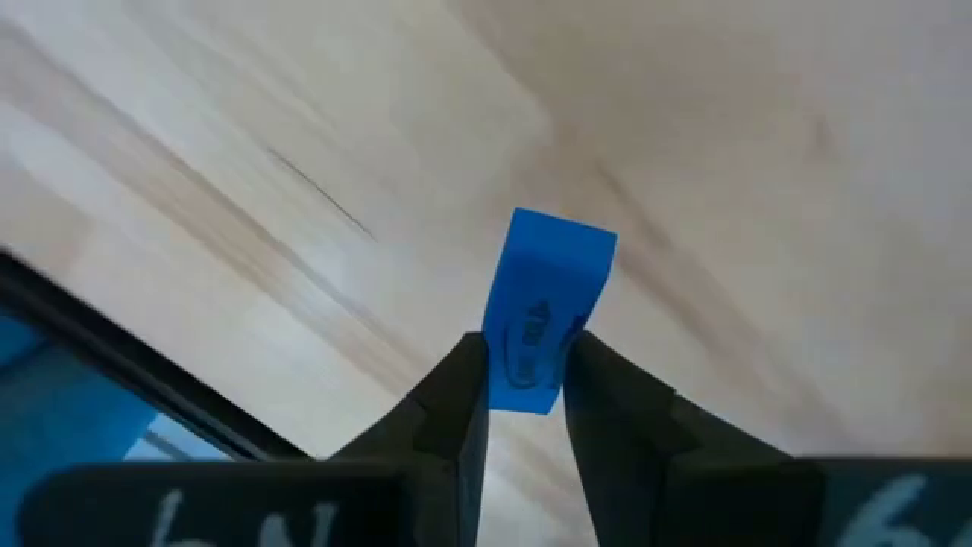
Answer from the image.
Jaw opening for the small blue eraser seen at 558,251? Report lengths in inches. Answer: That'd be about 0.7 in.
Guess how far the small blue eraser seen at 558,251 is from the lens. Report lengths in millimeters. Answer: I'd say 89 mm.
